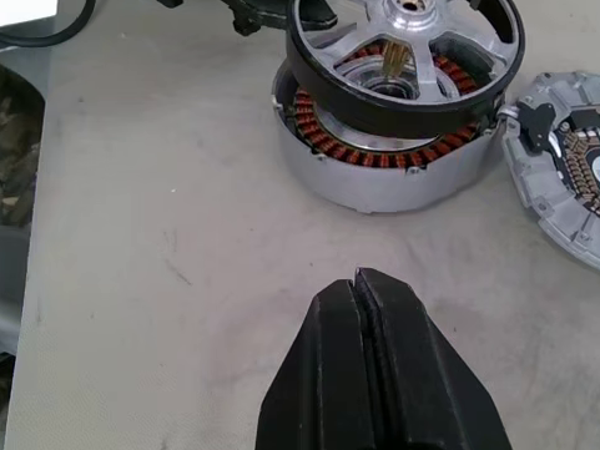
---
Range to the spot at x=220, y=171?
22.1 cm

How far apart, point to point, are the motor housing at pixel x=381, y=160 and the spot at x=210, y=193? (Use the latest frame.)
7.6 cm

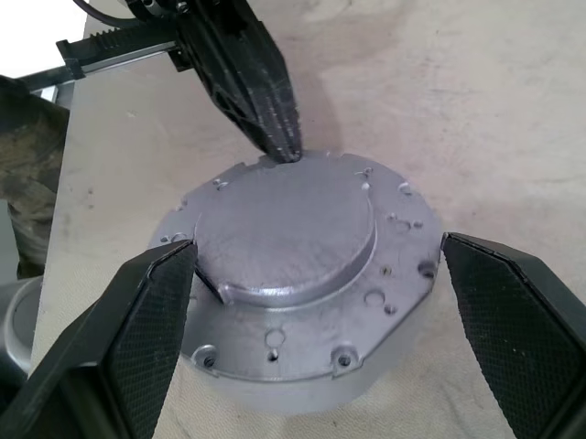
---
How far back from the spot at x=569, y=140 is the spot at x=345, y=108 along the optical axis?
3.9 cm

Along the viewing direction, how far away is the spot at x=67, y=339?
6.0 cm

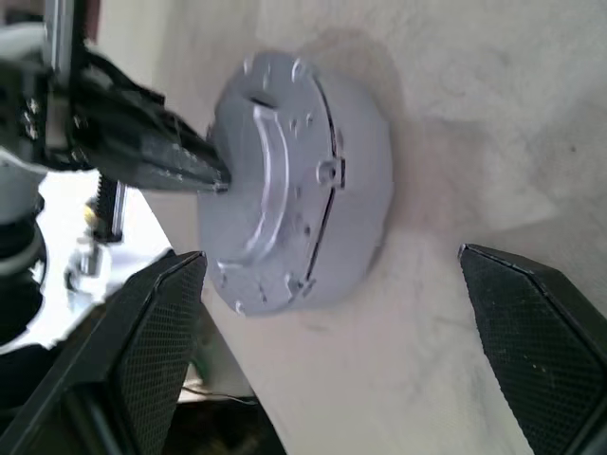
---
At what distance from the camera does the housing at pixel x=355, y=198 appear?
10.6 cm

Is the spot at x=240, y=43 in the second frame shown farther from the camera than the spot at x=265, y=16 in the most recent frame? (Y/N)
N

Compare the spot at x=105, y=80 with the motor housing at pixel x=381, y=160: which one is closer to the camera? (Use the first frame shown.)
the motor housing at pixel x=381, y=160

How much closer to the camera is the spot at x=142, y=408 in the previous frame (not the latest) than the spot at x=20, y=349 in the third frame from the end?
12.1 cm

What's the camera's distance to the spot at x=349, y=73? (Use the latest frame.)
13.7 cm

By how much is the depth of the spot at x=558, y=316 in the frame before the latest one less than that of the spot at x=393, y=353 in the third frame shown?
6.6 cm

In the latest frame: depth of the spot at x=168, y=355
7.1 cm

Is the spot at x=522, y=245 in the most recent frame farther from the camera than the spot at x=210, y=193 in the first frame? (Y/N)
N

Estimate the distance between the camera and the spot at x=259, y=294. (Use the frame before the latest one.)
9.5 cm

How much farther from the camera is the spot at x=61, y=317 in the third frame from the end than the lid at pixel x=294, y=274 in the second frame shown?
9.5 cm

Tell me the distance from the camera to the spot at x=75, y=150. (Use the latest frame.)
14.4 cm

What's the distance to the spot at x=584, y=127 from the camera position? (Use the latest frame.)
8.4 cm

